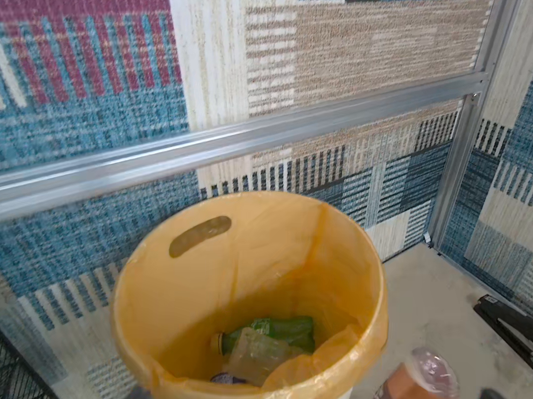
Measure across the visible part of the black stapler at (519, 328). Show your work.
Real span: about 6.9 cm
Endpoints: (506, 343), (532, 316)
Apparent span = sqrt((532 - 506)^2 + (343 - 316)^2) = 37 px
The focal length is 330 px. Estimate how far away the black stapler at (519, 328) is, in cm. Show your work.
Depth = focal length * real span / apparent span = 330 * 6.9 / 37 = 61.5 cm
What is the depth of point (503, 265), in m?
0.749
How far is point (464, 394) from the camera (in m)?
0.551
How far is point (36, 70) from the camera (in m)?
0.277
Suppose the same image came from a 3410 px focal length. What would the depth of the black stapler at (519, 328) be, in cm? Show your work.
Depth = focal length * real span / apparent span = 3410 * 6.9 / 37 = 635.9 cm
